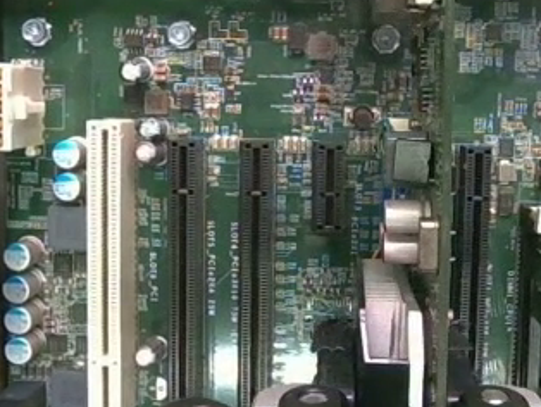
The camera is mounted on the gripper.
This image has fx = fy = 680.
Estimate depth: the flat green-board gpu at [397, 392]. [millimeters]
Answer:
119
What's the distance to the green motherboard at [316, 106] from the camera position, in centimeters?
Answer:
19.2
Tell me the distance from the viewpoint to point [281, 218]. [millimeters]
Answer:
198
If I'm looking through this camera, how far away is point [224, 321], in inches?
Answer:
8.0
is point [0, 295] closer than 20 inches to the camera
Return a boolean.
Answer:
True
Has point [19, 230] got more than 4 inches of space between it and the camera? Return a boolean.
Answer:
True
